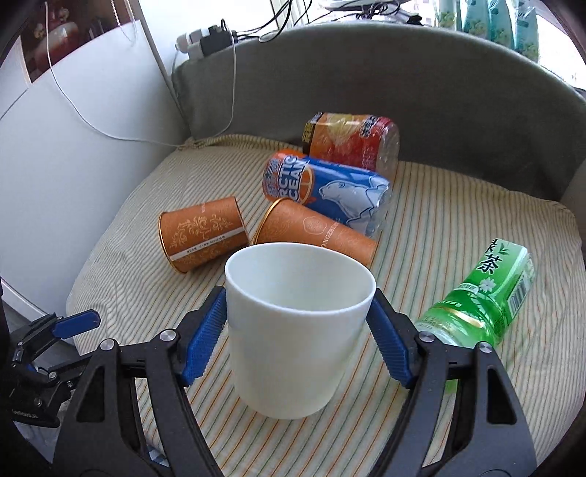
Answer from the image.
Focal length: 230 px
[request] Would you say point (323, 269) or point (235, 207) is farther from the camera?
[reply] Point (235, 207)
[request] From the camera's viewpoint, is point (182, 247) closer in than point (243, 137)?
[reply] Yep
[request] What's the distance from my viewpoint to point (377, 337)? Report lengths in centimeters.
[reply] 8.7 cm
